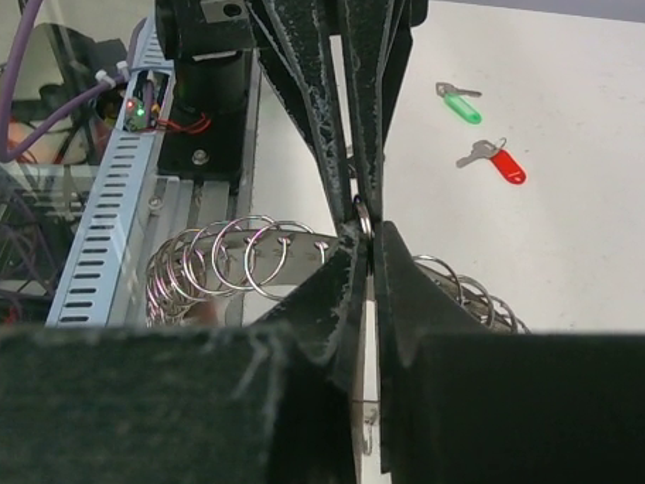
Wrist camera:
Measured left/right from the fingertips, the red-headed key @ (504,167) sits 12.5 centimetres to the right.
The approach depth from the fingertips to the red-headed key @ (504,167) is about 26.1 centimetres.
